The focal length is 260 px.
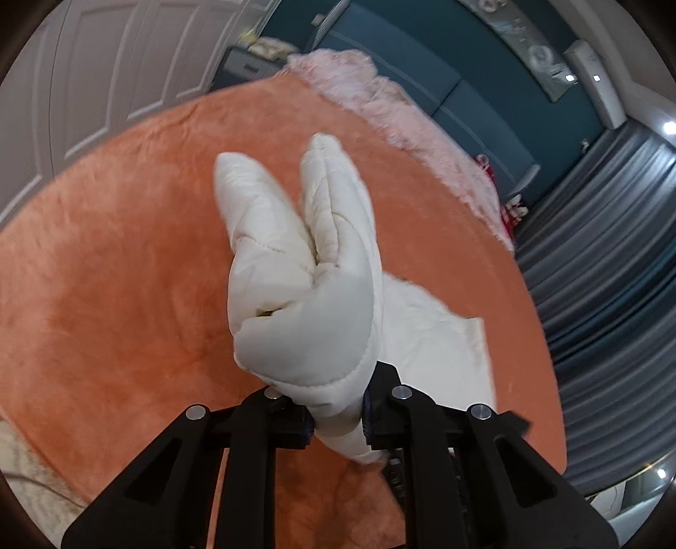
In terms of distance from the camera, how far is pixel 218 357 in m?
0.255

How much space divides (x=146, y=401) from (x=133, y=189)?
294 millimetres

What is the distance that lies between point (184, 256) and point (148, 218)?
0.085 meters

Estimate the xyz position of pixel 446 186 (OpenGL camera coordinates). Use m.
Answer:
(0.611, 0.500, -1.317)

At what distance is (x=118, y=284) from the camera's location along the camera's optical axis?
216 mm

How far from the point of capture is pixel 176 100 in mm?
1010

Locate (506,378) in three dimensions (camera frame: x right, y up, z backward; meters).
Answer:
(0.479, -0.295, -0.586)

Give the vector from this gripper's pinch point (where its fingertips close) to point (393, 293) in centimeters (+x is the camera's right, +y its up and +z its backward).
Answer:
(9.6, 0.3, -31.4)

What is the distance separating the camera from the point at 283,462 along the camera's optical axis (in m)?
0.221

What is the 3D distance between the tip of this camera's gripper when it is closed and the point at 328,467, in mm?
220

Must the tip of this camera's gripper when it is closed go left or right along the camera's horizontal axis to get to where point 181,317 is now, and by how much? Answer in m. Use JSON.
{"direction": "left", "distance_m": 0.178}

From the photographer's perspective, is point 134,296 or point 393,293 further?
point 393,293

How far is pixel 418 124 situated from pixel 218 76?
4.381 ft

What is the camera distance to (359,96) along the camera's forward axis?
43.07 inches

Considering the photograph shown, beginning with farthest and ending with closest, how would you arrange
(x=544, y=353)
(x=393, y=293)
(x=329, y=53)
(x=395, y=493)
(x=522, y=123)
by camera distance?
(x=522, y=123) > (x=329, y=53) > (x=544, y=353) > (x=393, y=293) > (x=395, y=493)

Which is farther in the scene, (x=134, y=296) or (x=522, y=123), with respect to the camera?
(x=522, y=123)

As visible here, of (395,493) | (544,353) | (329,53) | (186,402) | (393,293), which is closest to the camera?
(395,493)

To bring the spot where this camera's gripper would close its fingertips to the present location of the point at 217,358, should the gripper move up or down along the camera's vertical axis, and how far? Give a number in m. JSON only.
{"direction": "down", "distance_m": 0.057}

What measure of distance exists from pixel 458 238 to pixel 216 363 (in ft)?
3.092

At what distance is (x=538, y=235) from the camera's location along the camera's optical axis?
177.3cm

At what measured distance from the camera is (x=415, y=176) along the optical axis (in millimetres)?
1063

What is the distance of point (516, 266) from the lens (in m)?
1.391

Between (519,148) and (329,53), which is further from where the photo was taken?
(519,148)

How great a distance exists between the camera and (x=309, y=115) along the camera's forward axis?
81.0 centimetres

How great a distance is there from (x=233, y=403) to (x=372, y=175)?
733 millimetres

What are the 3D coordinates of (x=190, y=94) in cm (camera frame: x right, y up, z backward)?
(-89.6, 109.1, -109.6)

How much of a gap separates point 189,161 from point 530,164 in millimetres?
2286
